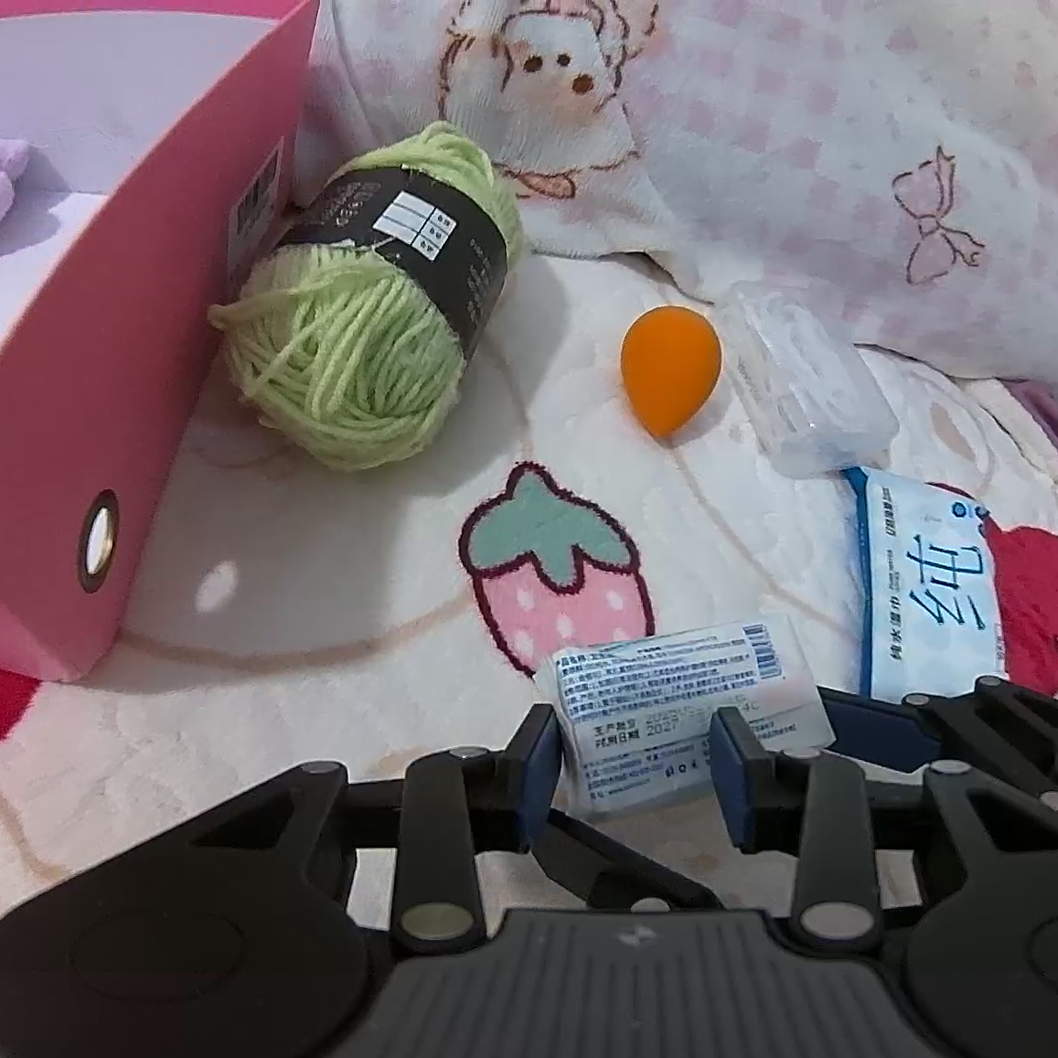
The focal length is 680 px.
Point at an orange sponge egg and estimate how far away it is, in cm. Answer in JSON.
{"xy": [672, 348], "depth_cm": 22.5}
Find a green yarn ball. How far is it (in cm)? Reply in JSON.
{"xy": [342, 357], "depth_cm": 13.9}
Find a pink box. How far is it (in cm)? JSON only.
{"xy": [195, 142], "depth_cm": 10.1}
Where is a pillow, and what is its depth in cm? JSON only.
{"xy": [972, 166], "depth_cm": 25.5}
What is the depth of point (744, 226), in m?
0.256
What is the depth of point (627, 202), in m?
0.240
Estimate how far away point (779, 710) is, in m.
0.159
